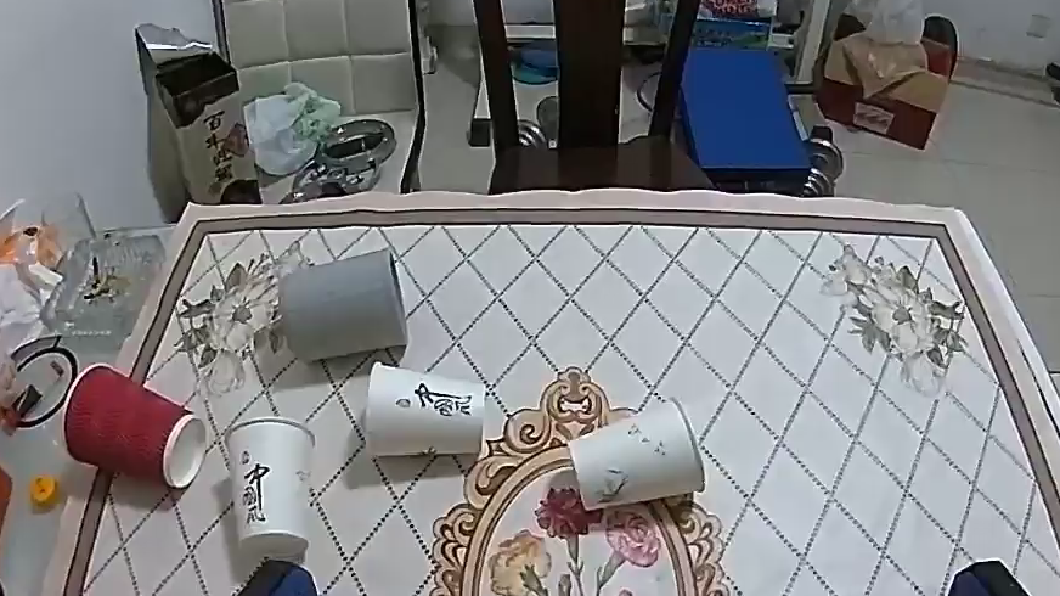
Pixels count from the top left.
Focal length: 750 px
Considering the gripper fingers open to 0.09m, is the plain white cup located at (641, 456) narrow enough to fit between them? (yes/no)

yes

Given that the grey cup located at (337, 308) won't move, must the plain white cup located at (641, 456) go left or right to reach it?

left

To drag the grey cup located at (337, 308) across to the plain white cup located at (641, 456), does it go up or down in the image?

down

